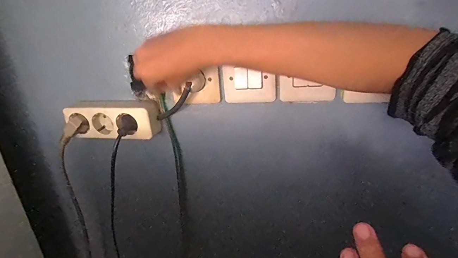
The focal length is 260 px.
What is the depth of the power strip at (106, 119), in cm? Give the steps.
Endpoints: (65, 121), (160, 121)
Real span ~ 15.9 cm
Span in the image = 160 - 65 = 95 px
Distance = focal length * real span / span in the image = 260 * 15.9 / 95 = 43.5 cm
